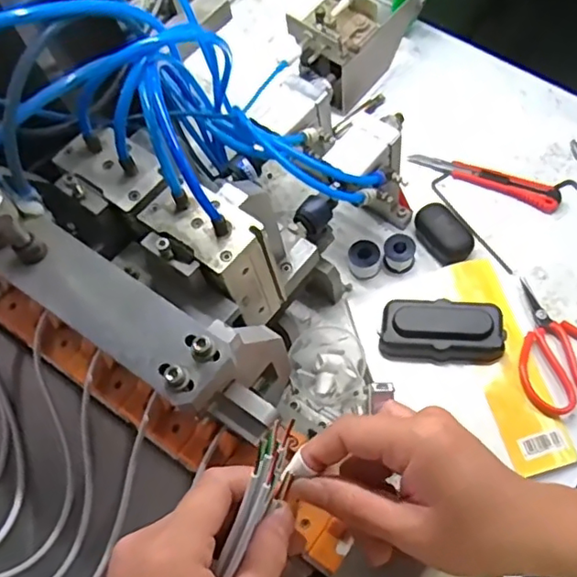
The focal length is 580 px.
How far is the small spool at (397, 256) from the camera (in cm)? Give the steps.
Opposite edges: (399, 233), (399, 274)
True span parallel to the image plane ~ 3.9 cm
Span in the image = 274 - 233 = 41 px
Depth = focal length * true span / span in the image = 580 * 3.9 / 41 = 55.2 cm
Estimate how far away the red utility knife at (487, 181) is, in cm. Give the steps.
Opposite edges: (408, 160), (561, 201)
True span parallel to the image plane ~ 16.0 cm
Span in the image = sqrt((561 - 408)**2 + (201 - 160)**2) = 158 px
Depth = focal length * true span / span in the image = 580 * 16.0 / 158 = 58.7 cm
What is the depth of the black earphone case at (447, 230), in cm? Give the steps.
Opposite edges: (419, 209), (468, 258)
True span parallel to the image plane ~ 6.6 cm
Span in the image = sqrt((468 - 419)**2 + (258 - 209)**2) = 69 px
Depth = focal length * true span / span in the image = 580 * 6.6 / 69 = 55.5 cm
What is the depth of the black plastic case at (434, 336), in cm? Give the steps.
Opposite edges: (380, 329), (506, 334)
True span parallel to the image plane ~ 11.1 cm
Span in the image = sqrt((506 - 380)**2 + (334 - 329)**2) = 126 px
Depth = focal length * true span / span in the image = 580 * 11.1 / 126 = 51.1 cm
